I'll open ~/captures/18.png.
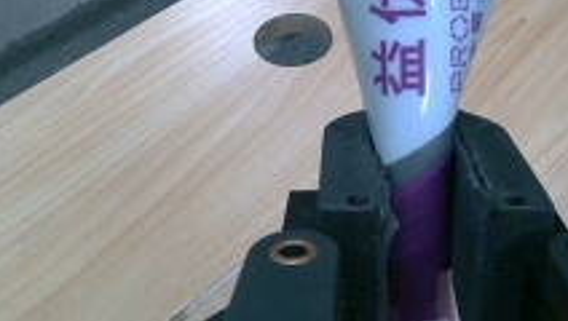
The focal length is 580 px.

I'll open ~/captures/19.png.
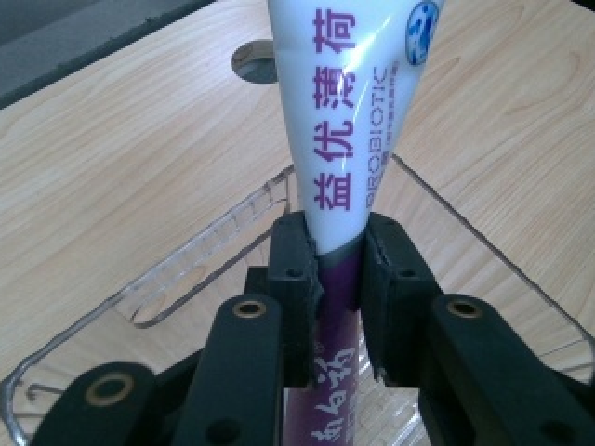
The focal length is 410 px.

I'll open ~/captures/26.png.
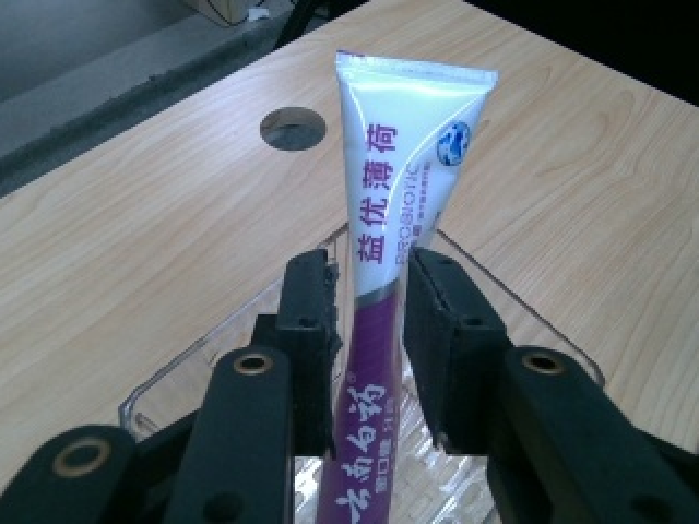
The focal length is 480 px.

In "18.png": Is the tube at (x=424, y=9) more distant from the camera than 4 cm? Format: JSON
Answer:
{"result": true}
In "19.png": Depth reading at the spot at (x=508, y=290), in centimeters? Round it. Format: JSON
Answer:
{"result_cm": 21}
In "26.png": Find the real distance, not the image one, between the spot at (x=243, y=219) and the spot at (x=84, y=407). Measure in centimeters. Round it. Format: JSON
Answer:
{"result_cm": 14}
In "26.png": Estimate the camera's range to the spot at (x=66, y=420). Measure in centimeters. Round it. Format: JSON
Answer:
{"result_cm": 22}
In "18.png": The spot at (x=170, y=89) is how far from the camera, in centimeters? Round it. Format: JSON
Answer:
{"result_cm": 34}
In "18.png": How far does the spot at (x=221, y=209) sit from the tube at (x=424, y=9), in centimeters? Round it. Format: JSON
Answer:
{"result_cm": 22}
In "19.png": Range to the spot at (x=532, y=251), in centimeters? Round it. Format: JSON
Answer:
{"result_cm": 23}
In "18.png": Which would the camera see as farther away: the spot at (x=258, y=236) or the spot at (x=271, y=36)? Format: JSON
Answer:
{"result": "spot at (x=271, y=36)"}
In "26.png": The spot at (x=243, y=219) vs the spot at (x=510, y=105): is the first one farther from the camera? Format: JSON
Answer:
{"result": false}
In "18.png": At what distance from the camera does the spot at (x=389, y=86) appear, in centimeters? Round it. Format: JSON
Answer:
{"result_cm": 9}
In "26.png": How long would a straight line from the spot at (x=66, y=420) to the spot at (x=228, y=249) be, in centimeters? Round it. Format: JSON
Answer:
{"result_cm": 12}
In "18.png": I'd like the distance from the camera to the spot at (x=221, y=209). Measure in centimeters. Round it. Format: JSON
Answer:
{"result_cm": 29}
